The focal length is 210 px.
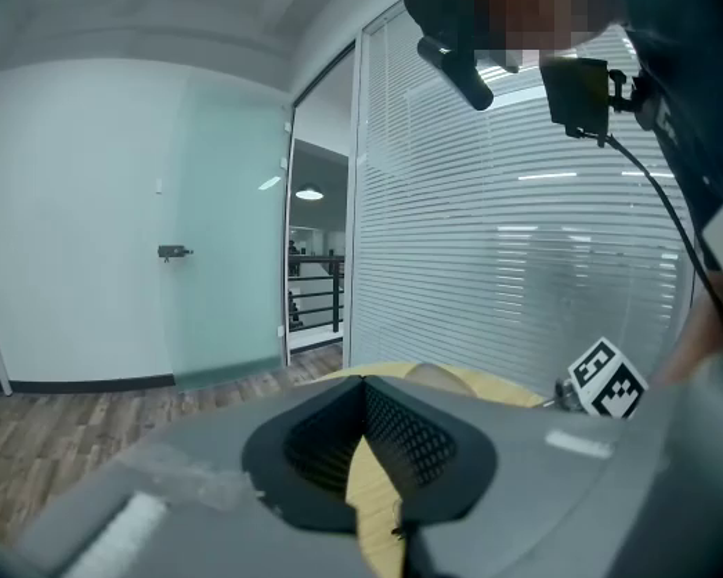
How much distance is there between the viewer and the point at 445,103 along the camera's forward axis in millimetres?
518

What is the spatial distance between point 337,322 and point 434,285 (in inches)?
73.07

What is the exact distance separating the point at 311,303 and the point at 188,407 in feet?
4.773

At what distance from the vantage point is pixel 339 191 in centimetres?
248.9

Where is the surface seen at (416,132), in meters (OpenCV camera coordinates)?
(0.205, -0.560, 0.616)

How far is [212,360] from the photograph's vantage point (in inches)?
51.18

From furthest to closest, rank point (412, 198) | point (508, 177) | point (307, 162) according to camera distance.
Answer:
point (307, 162) > point (412, 198) > point (508, 177)

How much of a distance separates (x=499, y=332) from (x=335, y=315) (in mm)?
1962

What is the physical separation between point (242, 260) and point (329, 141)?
1.496m

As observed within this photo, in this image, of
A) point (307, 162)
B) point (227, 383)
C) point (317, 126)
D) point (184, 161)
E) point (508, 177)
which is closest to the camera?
point (508, 177)

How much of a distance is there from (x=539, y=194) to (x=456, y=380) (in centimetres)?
48.9

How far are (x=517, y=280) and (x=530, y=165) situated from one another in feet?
1.000

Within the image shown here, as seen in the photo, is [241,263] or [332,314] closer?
[241,263]

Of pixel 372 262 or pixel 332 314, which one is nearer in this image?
pixel 372 262

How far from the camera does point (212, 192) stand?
1.134 meters

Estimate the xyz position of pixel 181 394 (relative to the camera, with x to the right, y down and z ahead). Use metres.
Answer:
(-1.219, 0.764, 1.097)

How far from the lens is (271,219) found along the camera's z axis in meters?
1.457

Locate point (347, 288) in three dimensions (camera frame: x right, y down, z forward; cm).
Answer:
(-6.2, -0.2, 93.9)

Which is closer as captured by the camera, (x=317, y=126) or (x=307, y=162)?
(x=317, y=126)

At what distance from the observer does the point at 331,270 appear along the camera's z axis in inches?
89.10

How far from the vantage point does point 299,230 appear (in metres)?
2.218

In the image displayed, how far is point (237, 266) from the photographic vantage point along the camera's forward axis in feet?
4.408

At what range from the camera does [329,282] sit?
231.9 cm
